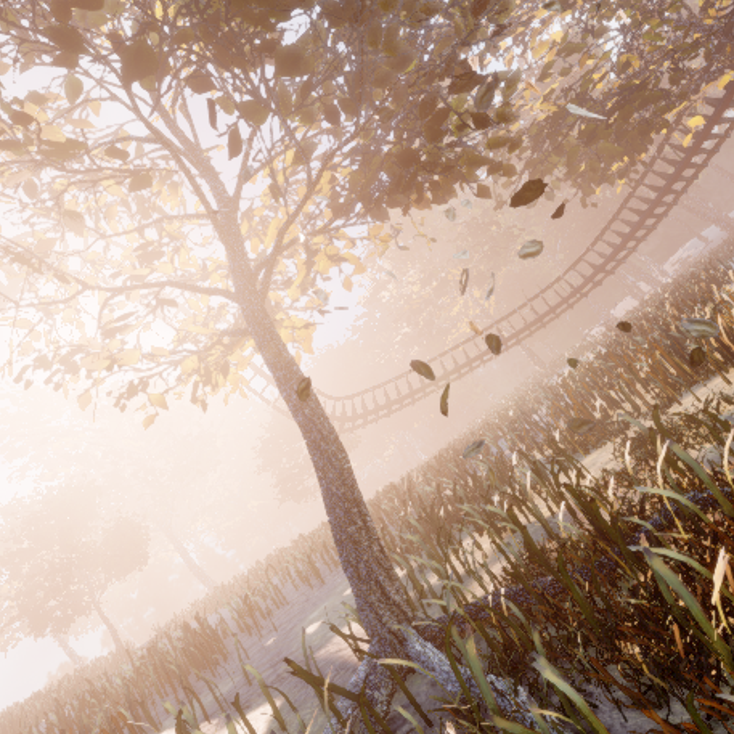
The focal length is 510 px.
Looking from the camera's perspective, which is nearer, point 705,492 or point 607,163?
point 705,492

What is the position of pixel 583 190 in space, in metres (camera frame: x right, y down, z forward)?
(10.65, -8.85, 26.77)

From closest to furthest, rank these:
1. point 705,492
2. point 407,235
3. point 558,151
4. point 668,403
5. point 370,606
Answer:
point 705,492 → point 370,606 → point 668,403 → point 558,151 → point 407,235

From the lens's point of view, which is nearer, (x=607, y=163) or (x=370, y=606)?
(x=370, y=606)

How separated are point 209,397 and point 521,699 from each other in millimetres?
68155

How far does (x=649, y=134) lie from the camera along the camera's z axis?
18688mm

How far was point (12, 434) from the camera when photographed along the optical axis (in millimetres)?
43077

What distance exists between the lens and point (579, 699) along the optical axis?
10.3 feet

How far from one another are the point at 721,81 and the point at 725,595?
904 inches

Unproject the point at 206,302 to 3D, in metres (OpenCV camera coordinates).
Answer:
(-3.61, -1.43, 11.09)

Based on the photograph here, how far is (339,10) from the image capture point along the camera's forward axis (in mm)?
6222

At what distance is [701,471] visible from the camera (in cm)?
474

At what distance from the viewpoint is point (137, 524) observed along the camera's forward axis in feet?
111

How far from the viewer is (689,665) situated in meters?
3.31

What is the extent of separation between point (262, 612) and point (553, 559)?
10.3 meters

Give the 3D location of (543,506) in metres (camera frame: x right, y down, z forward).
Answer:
(3.24, 2.61, 10.04)

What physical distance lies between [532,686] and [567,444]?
1023 cm

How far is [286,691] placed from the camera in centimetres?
810

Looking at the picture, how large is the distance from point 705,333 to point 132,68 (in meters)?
6.74

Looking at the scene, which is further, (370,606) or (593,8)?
(593,8)

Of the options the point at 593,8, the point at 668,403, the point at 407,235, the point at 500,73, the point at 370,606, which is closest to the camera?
the point at 370,606

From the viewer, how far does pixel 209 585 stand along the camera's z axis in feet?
142

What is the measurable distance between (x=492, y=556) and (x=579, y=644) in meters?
4.30
